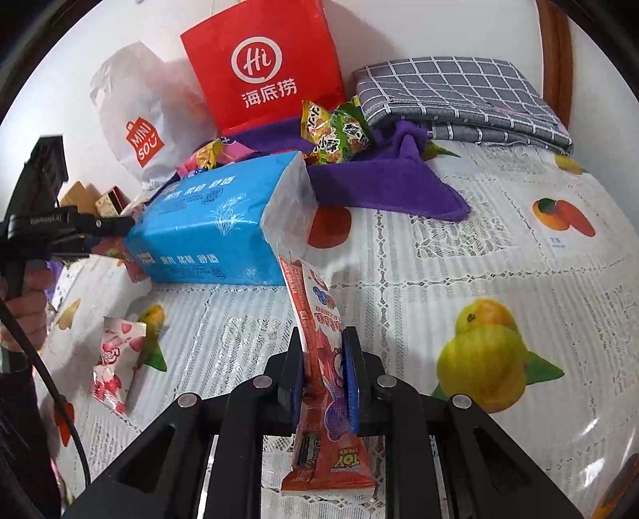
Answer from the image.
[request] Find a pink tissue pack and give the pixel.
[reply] not in view
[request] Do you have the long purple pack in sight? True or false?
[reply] false
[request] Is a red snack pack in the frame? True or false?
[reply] true
